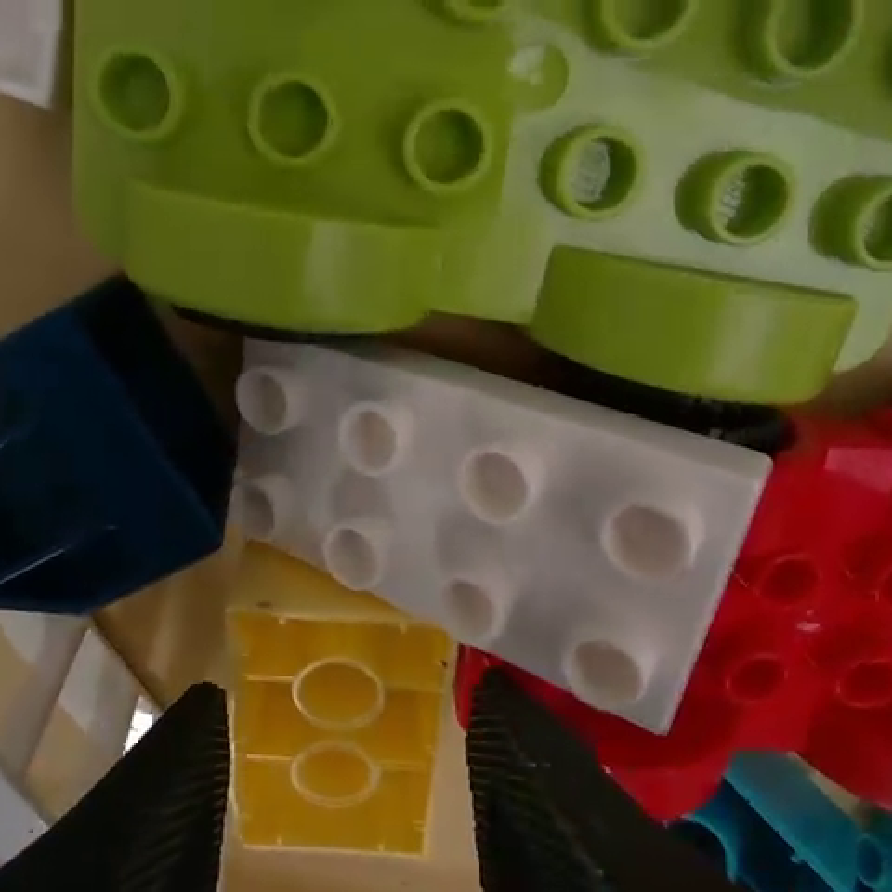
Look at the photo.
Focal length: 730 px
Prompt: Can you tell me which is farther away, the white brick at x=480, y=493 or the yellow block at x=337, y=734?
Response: The farther one is the yellow block.

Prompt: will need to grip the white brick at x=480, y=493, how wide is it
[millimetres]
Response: 31 millimeters or so.

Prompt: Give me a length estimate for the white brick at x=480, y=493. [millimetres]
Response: Around 58 millimeters, longest side.

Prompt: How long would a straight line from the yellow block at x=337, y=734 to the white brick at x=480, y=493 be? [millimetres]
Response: Around 45 millimeters.

